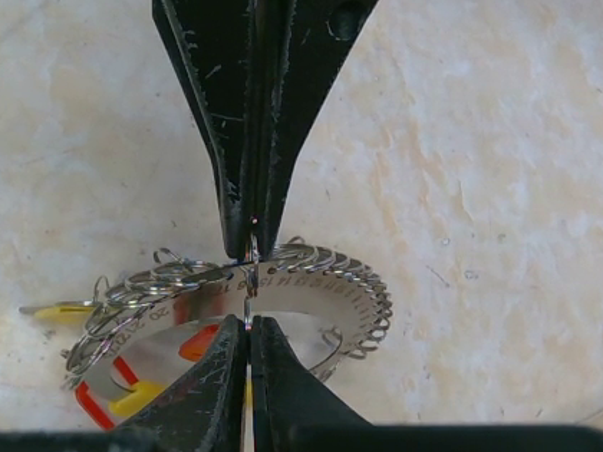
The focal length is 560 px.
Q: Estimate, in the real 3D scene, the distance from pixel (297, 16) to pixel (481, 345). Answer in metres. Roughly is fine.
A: 0.26
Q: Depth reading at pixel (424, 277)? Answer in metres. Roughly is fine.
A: 0.31
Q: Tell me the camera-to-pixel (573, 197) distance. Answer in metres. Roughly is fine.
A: 0.40
